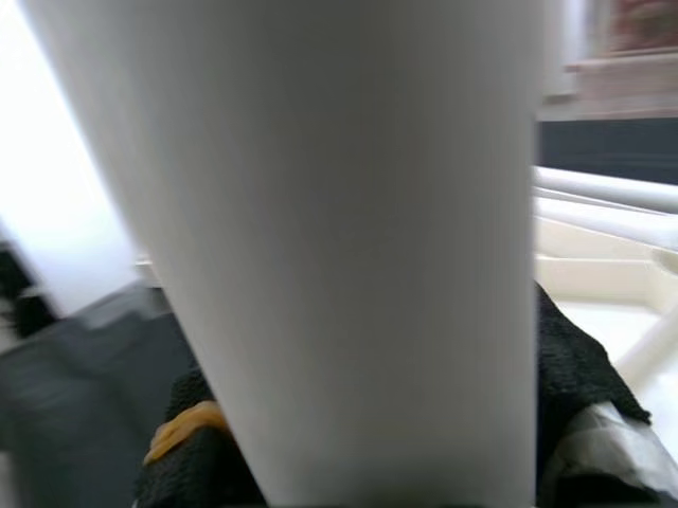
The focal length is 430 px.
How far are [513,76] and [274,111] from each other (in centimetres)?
2.6

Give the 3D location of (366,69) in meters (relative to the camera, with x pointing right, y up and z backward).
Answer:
(0.003, 0.018, -0.043)

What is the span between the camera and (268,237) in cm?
4.9

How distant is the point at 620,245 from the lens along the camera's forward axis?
29.6 centimetres

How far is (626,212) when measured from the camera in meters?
0.327

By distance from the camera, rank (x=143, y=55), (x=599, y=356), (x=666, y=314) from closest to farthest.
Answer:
(x=143, y=55)
(x=599, y=356)
(x=666, y=314)

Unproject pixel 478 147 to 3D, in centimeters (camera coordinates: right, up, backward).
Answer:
(1.5, 1.1, -4.7)

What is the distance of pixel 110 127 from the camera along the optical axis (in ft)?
0.161

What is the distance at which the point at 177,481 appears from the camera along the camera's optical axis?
0.066 metres

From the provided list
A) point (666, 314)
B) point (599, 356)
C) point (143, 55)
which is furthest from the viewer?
point (666, 314)

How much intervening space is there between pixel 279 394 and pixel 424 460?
0.080 ft

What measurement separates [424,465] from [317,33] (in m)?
0.060

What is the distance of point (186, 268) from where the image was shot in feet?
0.180

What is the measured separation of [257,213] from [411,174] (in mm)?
17

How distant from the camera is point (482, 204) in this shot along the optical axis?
49 millimetres

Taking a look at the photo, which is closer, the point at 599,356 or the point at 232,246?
the point at 232,246

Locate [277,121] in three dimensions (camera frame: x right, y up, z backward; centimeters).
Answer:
(-0.6, 1.3, -4.4)

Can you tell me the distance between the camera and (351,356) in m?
0.056

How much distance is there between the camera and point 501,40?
0.044 metres

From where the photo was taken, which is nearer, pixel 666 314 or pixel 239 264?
pixel 239 264

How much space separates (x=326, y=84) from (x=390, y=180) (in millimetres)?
12

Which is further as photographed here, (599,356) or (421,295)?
(599,356)
